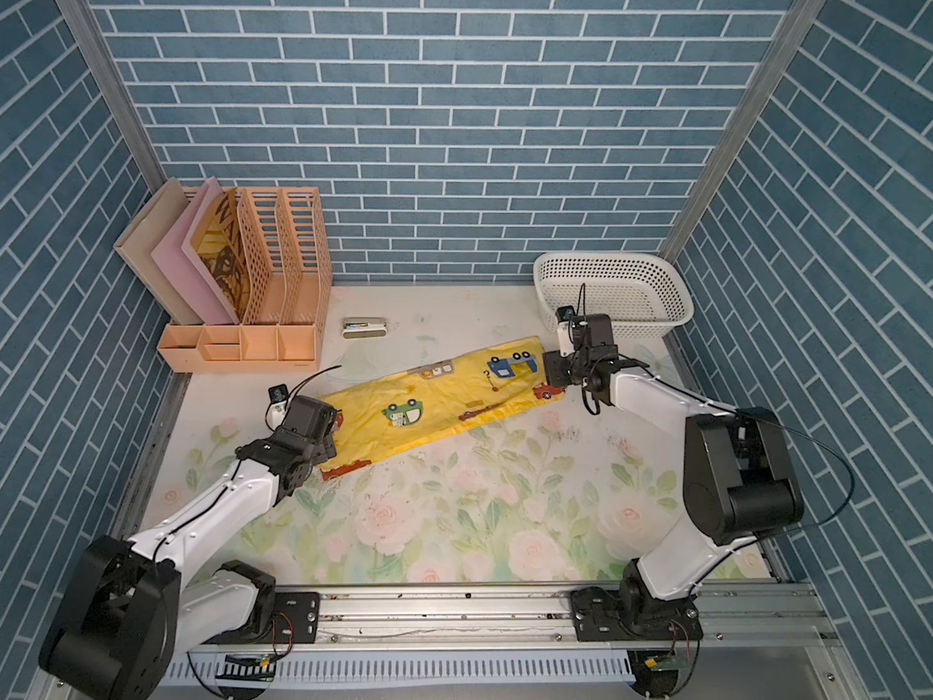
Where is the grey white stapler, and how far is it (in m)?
(351, 328), 1.112 m
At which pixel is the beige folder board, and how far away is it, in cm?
(140, 241), 90.2 cm
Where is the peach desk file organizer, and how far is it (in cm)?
(288, 239), 110.4 cm
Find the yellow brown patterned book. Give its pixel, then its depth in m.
(222, 242), 1.018 m
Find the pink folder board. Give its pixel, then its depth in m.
(170, 255), 0.905 m
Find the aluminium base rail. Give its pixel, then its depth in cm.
(703, 616), 76.5 cm
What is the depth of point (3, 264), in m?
0.64
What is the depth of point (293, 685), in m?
0.70
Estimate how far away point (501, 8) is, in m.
0.78
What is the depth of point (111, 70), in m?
0.84
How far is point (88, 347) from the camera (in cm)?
80.8
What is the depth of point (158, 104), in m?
0.90
